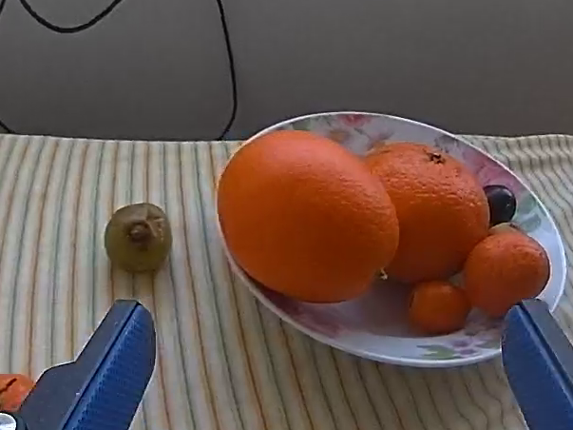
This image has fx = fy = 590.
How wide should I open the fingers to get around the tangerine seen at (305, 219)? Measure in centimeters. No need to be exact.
7 cm.
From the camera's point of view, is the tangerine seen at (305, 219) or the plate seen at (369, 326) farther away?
The plate.
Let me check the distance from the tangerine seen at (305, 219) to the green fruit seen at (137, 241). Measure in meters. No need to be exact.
0.09 m.
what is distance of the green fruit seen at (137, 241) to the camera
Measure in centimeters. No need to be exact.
25 cm.
